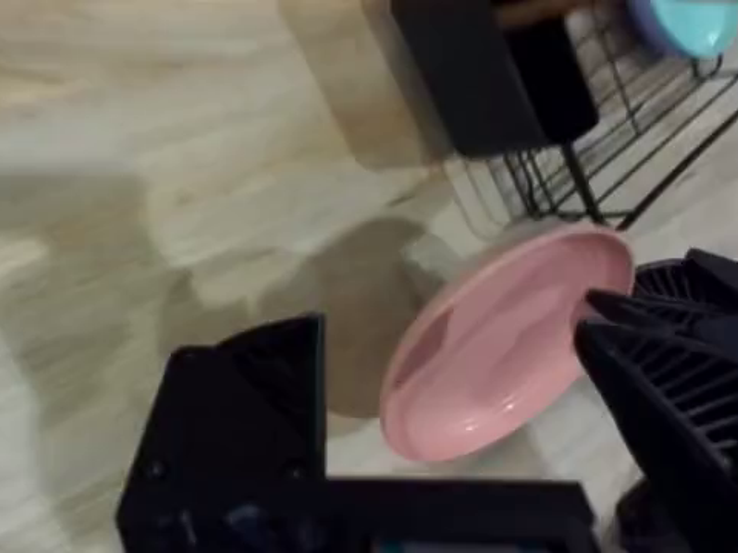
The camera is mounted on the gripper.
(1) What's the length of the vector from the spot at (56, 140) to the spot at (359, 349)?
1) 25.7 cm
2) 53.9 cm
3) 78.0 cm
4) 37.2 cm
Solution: 1) 25.7 cm
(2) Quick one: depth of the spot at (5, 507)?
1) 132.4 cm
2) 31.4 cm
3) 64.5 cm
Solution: 2) 31.4 cm
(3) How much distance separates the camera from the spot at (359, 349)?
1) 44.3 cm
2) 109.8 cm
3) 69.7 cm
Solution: 1) 44.3 cm
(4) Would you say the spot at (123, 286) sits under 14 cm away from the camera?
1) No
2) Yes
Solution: 1) No
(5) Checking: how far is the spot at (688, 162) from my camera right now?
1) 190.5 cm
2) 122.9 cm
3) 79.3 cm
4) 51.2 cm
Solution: 4) 51.2 cm
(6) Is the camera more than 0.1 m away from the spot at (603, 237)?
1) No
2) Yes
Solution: 2) Yes
